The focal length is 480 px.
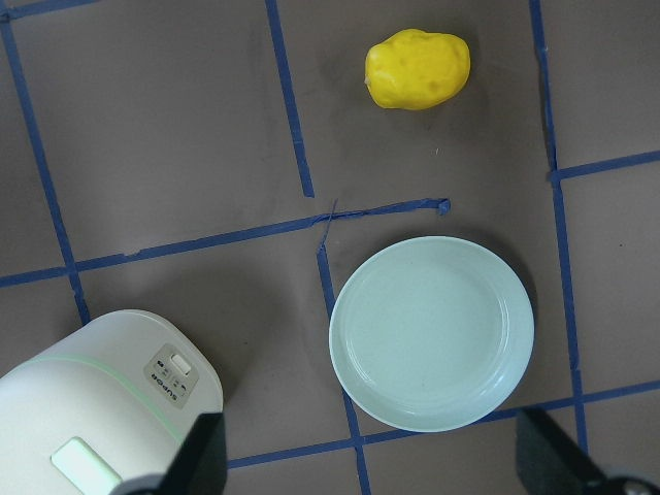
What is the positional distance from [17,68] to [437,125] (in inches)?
15.45

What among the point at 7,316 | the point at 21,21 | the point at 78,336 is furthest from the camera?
the point at 7,316

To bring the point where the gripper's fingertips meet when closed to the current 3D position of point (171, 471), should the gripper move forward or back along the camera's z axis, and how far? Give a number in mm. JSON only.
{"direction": "back", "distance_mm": 48}

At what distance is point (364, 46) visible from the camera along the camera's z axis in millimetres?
439

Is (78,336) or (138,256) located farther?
(138,256)

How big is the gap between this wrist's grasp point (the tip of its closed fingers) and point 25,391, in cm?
26.1

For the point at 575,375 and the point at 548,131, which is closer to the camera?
the point at 548,131

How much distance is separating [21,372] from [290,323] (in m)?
0.234

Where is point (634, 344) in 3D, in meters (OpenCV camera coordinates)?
(0.311, 0.105, 0.495)

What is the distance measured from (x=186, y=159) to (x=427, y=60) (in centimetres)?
23.7

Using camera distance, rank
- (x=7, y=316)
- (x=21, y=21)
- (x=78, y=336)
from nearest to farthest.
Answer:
(x=78, y=336), (x=21, y=21), (x=7, y=316)

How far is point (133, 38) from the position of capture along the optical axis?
1.421 feet

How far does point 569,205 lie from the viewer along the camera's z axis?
1.536ft

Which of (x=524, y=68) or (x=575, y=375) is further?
(x=575, y=375)

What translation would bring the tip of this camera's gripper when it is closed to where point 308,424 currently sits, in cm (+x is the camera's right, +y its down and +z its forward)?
(-4.0, 13.0, 34.4)

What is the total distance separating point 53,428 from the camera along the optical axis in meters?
0.304

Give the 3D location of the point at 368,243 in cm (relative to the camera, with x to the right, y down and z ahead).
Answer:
(3.2, 0.0, 47.1)

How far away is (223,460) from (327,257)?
33.4 cm

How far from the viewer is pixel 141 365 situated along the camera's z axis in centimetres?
36.5

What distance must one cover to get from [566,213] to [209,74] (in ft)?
1.207

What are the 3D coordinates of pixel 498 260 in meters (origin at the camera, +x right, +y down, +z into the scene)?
(0.154, 0.015, 0.451)

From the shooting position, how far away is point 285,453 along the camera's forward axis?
50.8cm

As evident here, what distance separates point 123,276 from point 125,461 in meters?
0.208

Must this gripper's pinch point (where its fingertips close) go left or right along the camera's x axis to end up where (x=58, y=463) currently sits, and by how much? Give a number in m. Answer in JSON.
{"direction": "left", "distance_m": 0.190}

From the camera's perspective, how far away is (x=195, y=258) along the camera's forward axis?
1.542ft

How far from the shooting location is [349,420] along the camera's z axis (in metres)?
0.503

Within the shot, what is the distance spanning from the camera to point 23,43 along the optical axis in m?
0.431
